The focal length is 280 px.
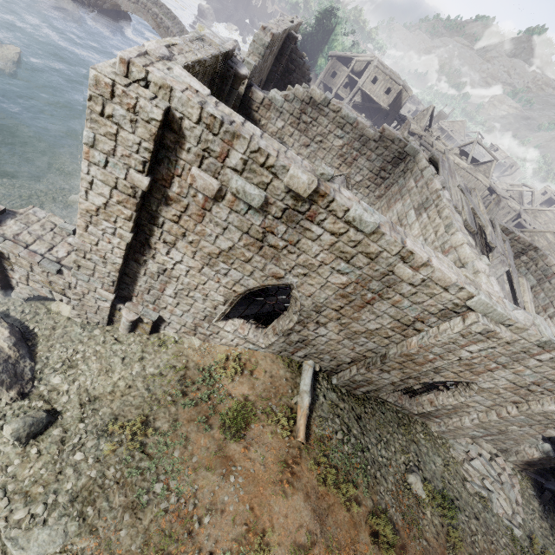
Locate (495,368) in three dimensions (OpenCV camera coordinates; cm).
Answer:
(691, 287, 879)

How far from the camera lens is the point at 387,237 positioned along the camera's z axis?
616cm

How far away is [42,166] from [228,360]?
16.1 metres

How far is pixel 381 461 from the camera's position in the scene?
9508 millimetres

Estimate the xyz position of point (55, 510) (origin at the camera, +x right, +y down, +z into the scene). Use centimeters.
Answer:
(-529, 556, 662)

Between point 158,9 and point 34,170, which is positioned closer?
point 34,170

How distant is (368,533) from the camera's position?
7.60 meters

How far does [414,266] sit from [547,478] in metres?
15.7

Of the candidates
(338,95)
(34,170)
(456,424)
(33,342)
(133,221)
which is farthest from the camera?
(338,95)

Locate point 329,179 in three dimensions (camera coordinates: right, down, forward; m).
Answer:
(1.11, -2.12, 5.97)

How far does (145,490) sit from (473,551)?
10741 millimetres

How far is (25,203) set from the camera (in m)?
13.7

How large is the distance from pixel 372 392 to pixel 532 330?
233 inches

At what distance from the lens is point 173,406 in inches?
340

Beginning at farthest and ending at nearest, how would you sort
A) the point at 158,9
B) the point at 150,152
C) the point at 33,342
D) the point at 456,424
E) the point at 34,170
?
1. the point at 158,9
2. the point at 34,170
3. the point at 456,424
4. the point at 33,342
5. the point at 150,152

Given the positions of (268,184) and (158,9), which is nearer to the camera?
(268,184)

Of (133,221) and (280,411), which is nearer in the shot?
(133,221)

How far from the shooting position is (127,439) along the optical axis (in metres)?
7.84

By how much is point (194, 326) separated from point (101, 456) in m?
4.27

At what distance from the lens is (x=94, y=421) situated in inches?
316

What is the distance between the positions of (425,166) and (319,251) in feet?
31.1

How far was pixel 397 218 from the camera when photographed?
12883 mm

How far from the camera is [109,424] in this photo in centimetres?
780
